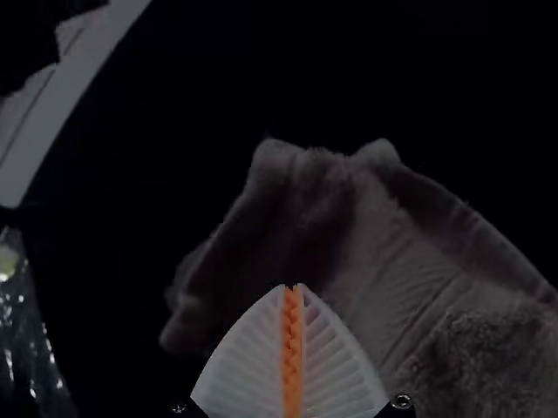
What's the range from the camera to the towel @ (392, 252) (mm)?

176 mm

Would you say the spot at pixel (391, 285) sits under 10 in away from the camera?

yes

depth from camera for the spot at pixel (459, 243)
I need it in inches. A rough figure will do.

7 in

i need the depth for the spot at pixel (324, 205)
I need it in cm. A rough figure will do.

17 cm

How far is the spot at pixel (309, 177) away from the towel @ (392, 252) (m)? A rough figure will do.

0.04 m

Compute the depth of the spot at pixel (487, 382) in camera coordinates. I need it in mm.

149 mm

